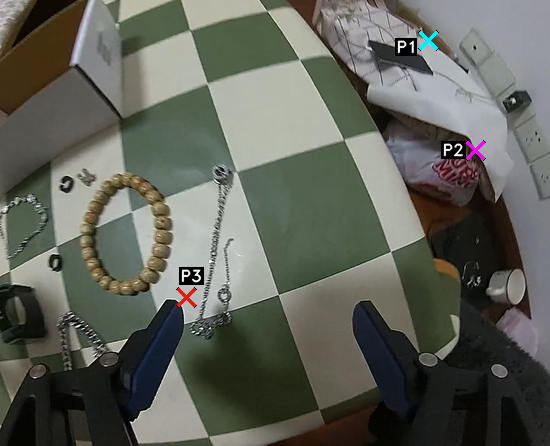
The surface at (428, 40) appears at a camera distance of 510 millimeters.
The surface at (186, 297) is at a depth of 150 millimeters.
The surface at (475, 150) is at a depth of 390 millimeters.
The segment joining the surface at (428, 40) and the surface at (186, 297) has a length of 792 millimeters.
